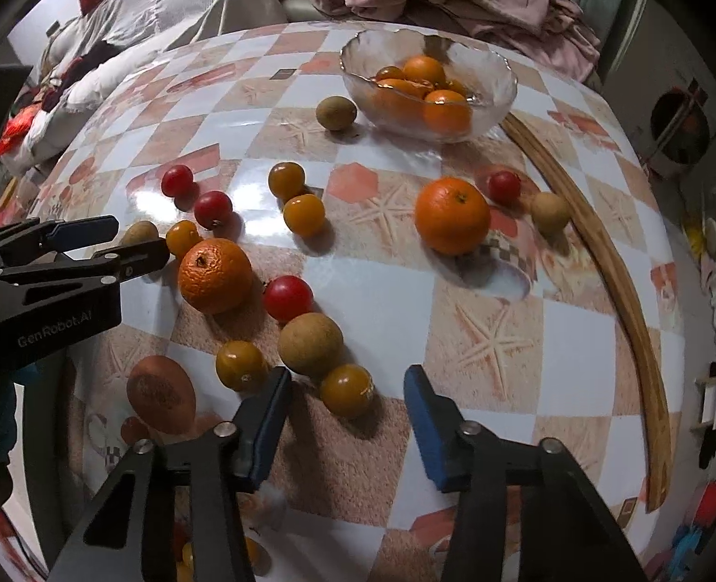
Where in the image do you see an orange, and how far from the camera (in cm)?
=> column 215, row 275, 11.3 centimeters
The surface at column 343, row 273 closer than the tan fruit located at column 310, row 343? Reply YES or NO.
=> NO
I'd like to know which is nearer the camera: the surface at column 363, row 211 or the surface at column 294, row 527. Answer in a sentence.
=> Between the surface at column 363, row 211 and the surface at column 294, row 527, the one that comes first in depth is the surface at column 294, row 527.
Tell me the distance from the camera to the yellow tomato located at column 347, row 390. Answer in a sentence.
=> From where the picture was taken, the yellow tomato located at column 347, row 390 is about 10.6 centimeters away.
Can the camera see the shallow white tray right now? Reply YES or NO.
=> NO
